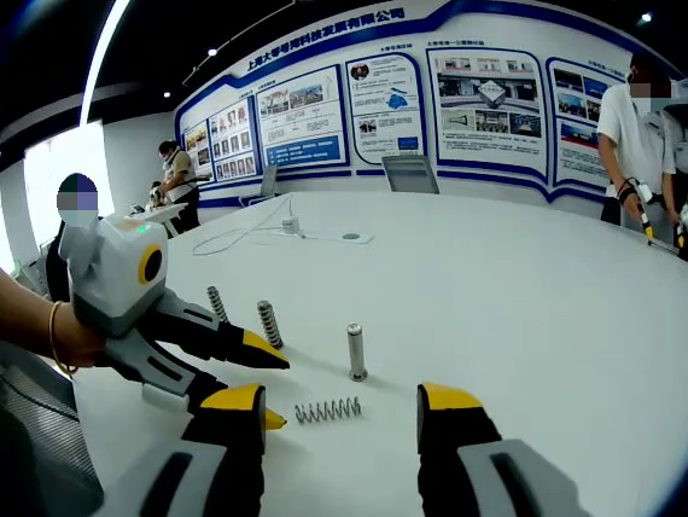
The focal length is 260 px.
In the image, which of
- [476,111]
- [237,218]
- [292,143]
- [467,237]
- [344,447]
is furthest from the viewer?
[292,143]

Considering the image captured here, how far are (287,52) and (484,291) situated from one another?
9.903 ft

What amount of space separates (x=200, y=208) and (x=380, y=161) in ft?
11.439

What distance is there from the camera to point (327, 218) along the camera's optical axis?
2.440 ft

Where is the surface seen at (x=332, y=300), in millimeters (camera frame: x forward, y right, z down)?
(336, -15, 56)

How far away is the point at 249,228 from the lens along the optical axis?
729 mm

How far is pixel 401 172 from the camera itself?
1.463 metres

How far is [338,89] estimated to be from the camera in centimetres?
204.5

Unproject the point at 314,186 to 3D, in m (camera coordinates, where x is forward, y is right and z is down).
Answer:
(2.669, -0.319, -0.781)

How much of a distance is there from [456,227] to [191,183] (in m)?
2.521

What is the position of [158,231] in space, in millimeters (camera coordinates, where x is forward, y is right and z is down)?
(131, -118, -19)

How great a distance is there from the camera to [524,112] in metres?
1.354

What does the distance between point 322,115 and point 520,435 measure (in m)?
2.664

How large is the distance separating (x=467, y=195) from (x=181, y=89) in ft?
15.735

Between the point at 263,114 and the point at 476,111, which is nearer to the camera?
the point at 476,111

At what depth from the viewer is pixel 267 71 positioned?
2.286m

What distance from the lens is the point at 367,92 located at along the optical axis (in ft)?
6.351

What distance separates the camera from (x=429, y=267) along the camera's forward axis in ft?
1.310

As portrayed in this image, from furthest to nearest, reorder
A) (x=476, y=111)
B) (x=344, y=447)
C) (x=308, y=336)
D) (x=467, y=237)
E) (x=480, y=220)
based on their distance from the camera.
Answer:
(x=476, y=111)
(x=480, y=220)
(x=467, y=237)
(x=308, y=336)
(x=344, y=447)

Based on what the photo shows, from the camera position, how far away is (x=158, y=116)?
126.85 inches

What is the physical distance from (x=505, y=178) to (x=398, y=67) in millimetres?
1290

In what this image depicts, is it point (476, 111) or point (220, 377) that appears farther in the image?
point (476, 111)

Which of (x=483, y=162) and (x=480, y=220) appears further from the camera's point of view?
(x=483, y=162)
